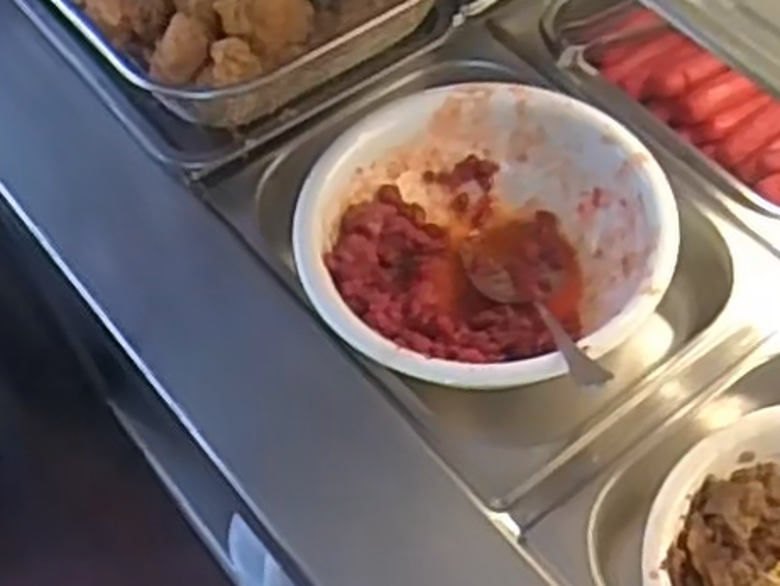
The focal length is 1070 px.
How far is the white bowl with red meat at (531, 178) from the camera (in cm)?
73.9
